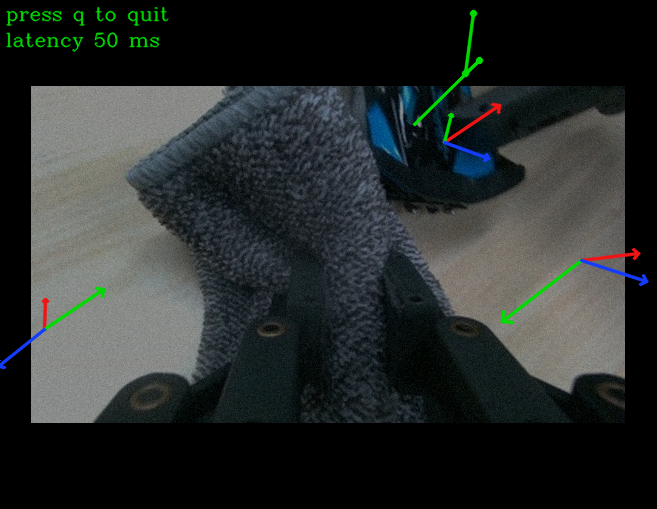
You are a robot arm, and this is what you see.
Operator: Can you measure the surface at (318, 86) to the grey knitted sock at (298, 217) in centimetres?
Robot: Straight line: 3.0 cm.
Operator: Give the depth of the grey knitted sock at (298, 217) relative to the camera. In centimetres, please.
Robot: That's 8.0 cm.
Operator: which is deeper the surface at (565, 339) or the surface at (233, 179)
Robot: The surface at (565, 339) is farther.
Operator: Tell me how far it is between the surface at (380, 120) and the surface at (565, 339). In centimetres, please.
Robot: Somewhere around 11.9 cm.
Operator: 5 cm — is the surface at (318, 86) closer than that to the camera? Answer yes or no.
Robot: no
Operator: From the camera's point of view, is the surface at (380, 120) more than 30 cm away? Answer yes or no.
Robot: no
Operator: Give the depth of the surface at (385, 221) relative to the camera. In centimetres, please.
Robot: The depth is 8.5 cm.
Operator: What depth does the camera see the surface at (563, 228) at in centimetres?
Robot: Depth: 16.9 cm.
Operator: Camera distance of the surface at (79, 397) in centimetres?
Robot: Around 9.5 cm.
